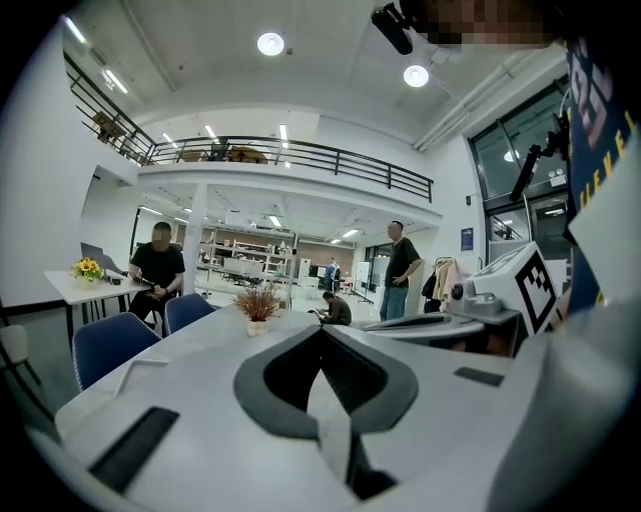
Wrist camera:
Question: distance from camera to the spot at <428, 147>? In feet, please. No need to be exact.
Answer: 11

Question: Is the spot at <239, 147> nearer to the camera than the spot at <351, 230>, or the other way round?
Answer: spot at <239, 147>

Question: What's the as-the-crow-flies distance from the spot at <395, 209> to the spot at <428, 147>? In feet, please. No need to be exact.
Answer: 8

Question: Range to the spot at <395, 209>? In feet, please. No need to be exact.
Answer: 10

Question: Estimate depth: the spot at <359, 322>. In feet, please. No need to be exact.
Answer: 12

